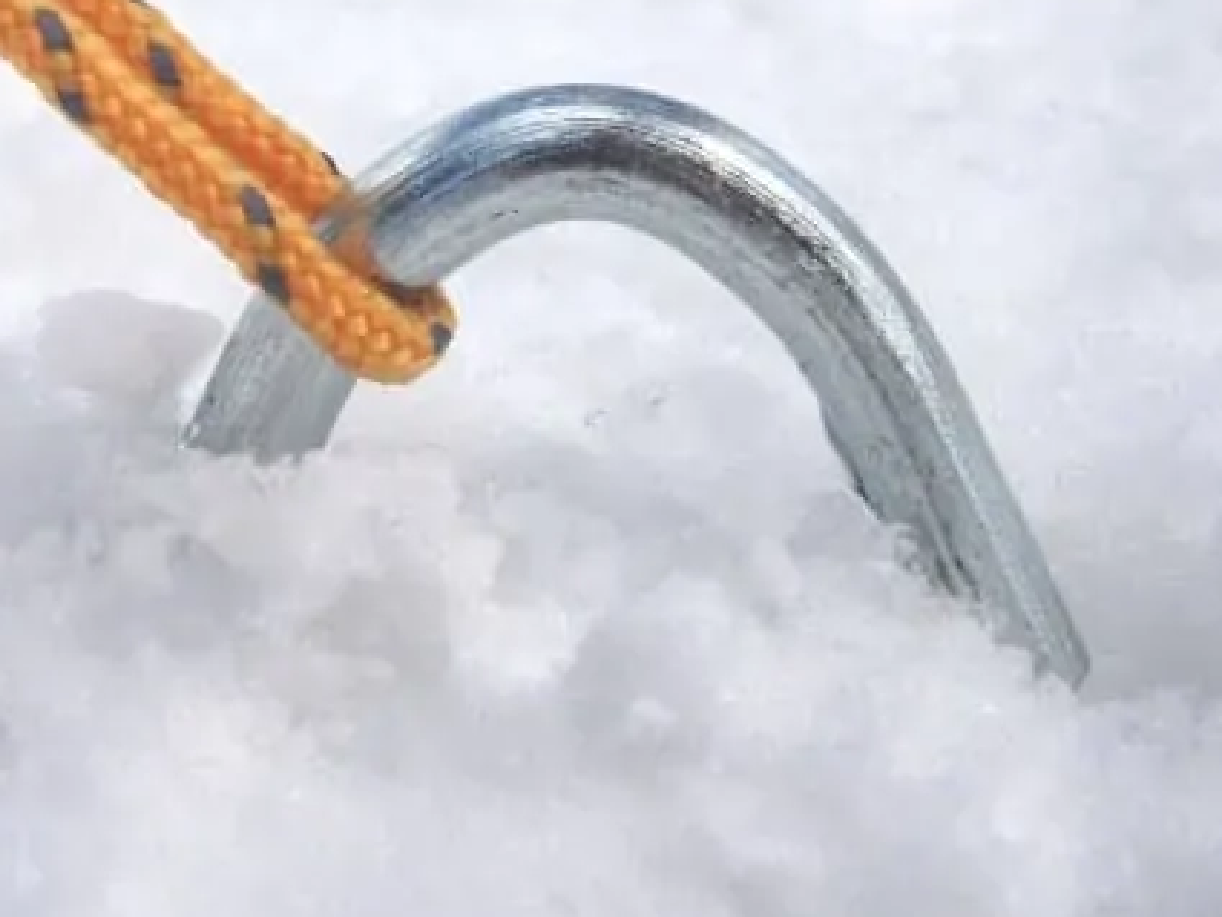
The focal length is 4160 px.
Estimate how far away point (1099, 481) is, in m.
0.21
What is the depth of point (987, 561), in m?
0.19
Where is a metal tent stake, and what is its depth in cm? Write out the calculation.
Position in the image: (728, 245)
Endpoints: (349, 194), (1065, 599)
Span in pixels = √((1065 − 349)² + (599 − 194)²) = 823 px
Actual span ≈ 3.8 cm
Distance = focal length × actual span / span in pixels = 4160 × 3.8 / 823 = 19.2 cm
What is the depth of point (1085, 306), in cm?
22.6
